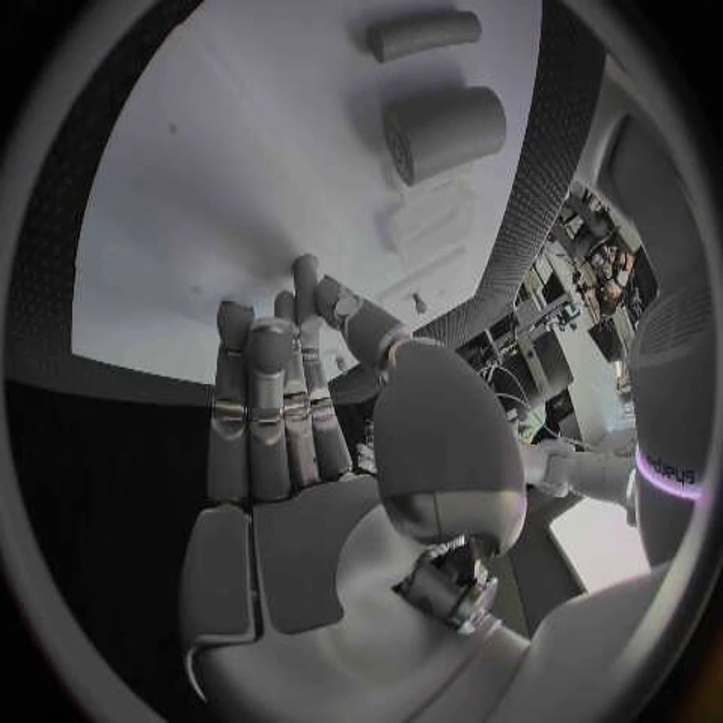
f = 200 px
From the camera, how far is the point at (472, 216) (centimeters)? Somewhere near 15.7 cm.
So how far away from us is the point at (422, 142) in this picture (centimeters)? The point at (422, 142) sits about 6.8 cm away.
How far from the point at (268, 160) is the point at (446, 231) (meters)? Just about 0.156 m.
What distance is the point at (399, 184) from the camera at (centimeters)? Close to 11.5 cm.
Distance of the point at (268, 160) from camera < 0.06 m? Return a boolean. False
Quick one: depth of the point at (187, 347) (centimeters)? 15.4 cm from the camera.
